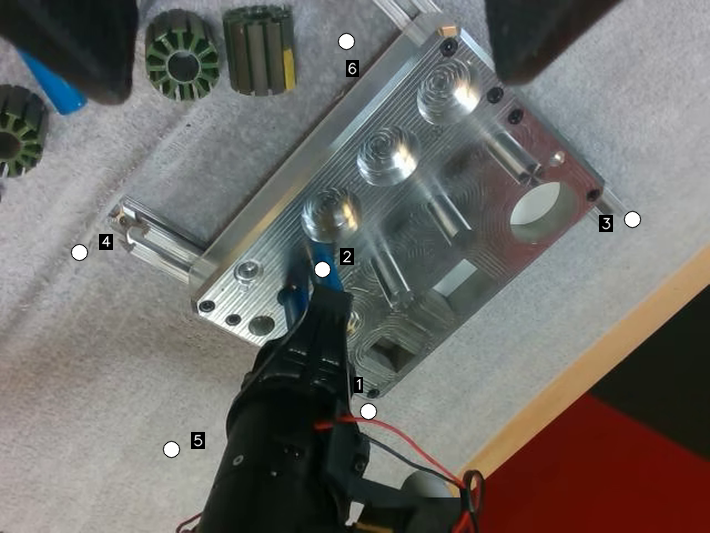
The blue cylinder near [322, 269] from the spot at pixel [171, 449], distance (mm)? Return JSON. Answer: {"answer_mm": 258}
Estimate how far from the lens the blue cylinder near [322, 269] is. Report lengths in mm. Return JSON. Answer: {"answer_mm": 417}
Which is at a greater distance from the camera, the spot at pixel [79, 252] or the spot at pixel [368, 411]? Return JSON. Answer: {"answer": "spot at pixel [368, 411]"}
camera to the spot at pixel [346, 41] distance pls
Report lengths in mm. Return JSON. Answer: {"answer_mm": 409}
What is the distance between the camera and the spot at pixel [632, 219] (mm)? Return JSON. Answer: {"answer_mm": 547}
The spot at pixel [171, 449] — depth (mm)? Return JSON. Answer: {"answer_mm": 576}
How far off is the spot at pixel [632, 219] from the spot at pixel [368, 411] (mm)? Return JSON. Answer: {"answer_mm": 276}
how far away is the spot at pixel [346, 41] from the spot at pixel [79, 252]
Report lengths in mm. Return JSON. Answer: {"answer_mm": 221}
